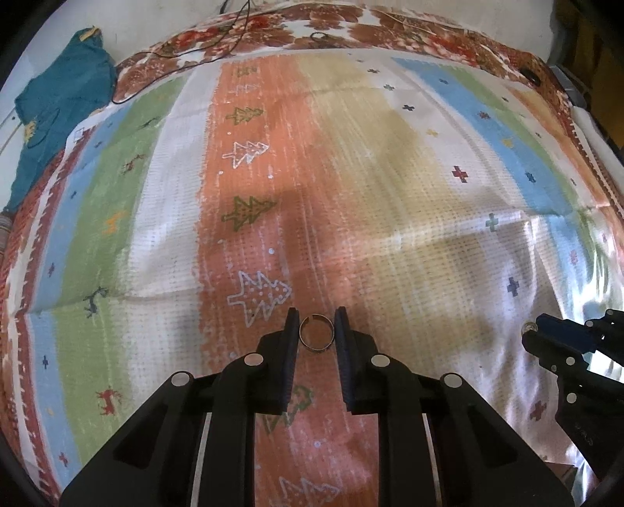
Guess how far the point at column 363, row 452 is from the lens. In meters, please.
Approximately 0.106 m.

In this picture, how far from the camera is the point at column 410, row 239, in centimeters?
15.9 cm from the camera.

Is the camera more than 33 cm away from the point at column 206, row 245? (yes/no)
no

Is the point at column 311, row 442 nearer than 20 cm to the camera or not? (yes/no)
yes

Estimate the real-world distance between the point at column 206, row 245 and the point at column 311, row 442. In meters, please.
They're about 0.146 m apart.

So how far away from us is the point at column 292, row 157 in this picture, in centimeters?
I'd estimate 19.3 cm.

